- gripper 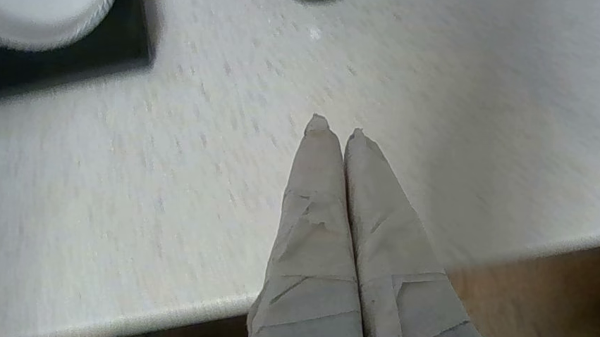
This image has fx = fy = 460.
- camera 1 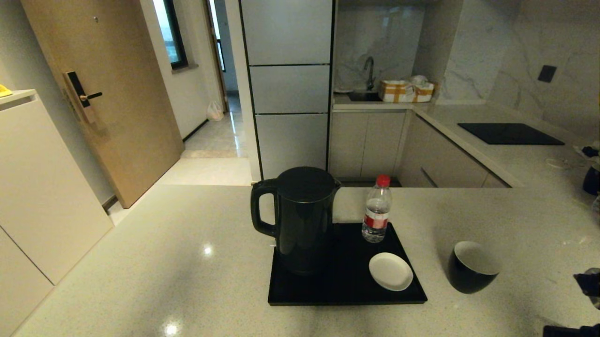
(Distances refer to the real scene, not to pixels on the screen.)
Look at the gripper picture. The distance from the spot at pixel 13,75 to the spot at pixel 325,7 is 19.8 cm.
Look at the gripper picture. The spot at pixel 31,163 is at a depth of 27.7 cm.
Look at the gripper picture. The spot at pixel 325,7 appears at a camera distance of 29.1 cm.
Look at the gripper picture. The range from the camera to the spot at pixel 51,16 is 29.0 cm.
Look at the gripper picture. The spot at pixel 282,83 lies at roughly 28.3 cm from the camera.
